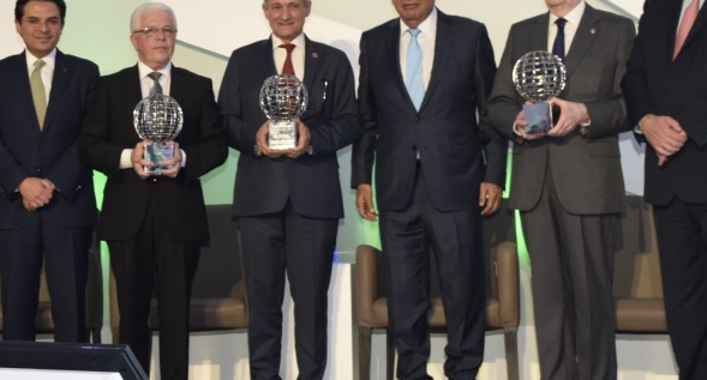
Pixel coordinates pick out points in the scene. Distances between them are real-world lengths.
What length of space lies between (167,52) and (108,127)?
1.20ft

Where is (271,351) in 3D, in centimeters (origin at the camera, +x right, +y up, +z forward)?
(-31, -62, 487)

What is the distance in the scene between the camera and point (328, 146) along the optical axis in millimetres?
4720

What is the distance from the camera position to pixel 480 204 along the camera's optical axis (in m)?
4.78

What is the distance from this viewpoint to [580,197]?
4.49 m

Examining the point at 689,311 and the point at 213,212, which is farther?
the point at 213,212

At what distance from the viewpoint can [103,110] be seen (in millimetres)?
4741

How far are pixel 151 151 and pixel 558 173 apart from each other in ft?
4.76

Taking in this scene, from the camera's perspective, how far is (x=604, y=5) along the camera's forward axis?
18.7 ft

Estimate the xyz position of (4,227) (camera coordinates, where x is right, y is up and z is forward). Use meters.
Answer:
(-1.30, -0.14, 4.65)

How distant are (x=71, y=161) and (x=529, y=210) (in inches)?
67.5

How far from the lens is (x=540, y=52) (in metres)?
4.42

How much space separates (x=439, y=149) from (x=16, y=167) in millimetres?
1569

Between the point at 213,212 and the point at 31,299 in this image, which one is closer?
the point at 31,299

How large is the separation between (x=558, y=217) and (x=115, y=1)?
2888mm

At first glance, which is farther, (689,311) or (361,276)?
(361,276)

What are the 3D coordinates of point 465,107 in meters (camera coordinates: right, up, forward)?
(0.42, 0.31, 4.77)

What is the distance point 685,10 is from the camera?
4417 mm

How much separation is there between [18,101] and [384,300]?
1.71 m

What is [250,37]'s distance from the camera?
6.08m

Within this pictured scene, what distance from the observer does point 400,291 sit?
189 inches
